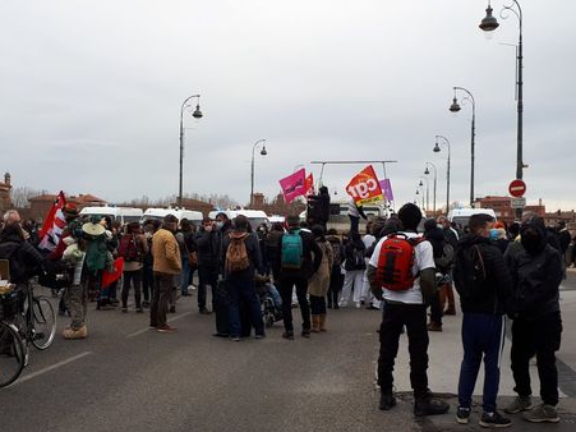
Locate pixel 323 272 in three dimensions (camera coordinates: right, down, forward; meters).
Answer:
(0.59, 0.94, 11.61)

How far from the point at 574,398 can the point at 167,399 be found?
4.02m

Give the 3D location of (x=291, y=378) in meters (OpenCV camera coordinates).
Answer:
(0.04, 1.86, 8.01)

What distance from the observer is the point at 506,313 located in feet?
20.2

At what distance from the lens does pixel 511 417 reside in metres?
6.39

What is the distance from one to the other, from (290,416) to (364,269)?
8692mm

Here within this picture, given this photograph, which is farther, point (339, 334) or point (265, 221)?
point (265, 221)

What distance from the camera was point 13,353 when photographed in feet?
24.2

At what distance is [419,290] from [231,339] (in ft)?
15.9

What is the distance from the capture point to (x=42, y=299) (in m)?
9.98

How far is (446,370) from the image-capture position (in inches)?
332

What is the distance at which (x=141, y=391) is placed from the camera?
7259 millimetres

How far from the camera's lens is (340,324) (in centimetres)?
1277

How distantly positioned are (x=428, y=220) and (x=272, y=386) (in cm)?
487

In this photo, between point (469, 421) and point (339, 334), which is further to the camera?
point (339, 334)

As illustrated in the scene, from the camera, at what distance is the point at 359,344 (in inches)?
413

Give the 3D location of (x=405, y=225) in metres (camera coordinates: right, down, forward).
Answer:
(1.11, 0.09, 6.73)

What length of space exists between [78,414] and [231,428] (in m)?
1.48

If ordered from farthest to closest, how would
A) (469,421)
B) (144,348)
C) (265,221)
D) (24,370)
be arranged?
(265,221) > (144,348) > (24,370) > (469,421)

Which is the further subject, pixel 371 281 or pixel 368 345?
pixel 368 345

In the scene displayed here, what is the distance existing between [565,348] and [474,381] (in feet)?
14.7

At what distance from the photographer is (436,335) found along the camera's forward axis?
11199 millimetres

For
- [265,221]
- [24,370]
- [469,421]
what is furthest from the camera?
[265,221]
